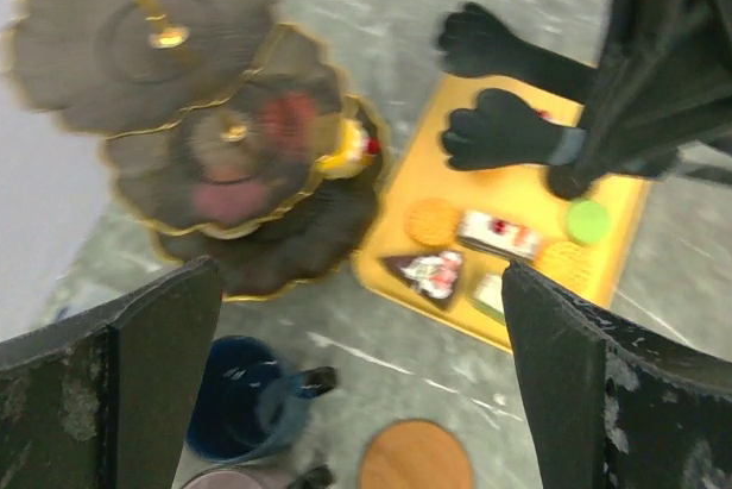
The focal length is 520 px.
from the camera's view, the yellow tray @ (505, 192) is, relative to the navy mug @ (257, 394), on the right.
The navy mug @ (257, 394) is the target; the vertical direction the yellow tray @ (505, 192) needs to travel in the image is down.
